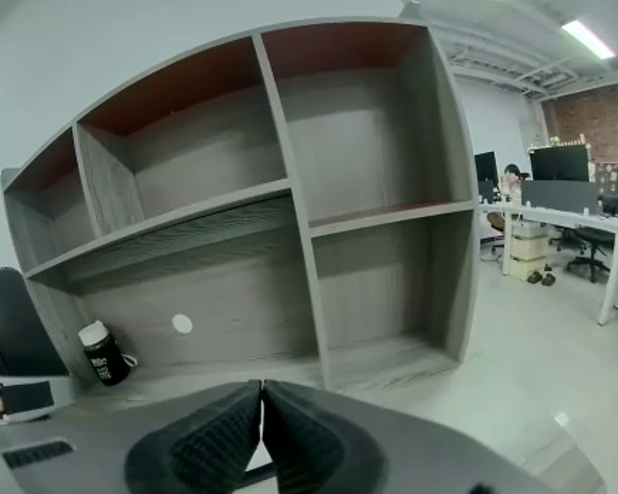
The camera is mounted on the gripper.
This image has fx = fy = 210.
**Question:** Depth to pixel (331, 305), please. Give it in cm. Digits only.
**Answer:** 42.4

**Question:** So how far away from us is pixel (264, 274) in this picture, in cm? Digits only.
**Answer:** 40.0

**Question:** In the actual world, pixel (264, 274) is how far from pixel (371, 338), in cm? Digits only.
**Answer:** 27.3

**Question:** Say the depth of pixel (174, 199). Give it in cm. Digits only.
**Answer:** 35.4

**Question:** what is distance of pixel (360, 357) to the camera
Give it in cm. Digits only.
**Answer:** 39.8

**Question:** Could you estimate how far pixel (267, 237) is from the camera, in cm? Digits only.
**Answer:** 38.7

